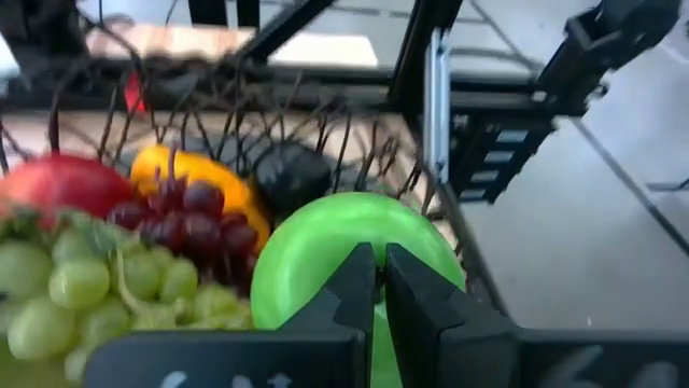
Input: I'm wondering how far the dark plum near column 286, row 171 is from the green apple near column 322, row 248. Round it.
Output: Approximately 6 in.
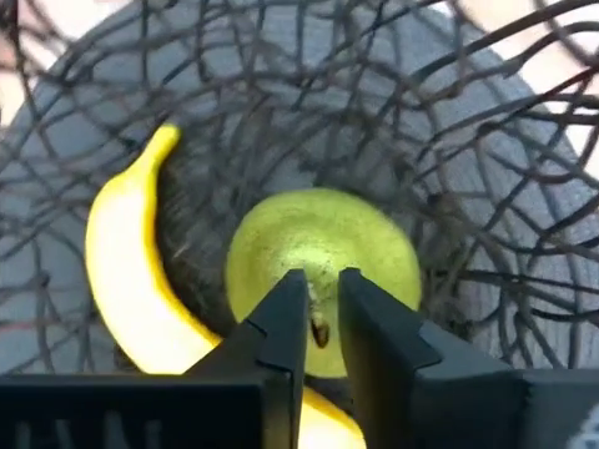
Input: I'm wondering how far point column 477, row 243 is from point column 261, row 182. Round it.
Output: Approximately 5 in.
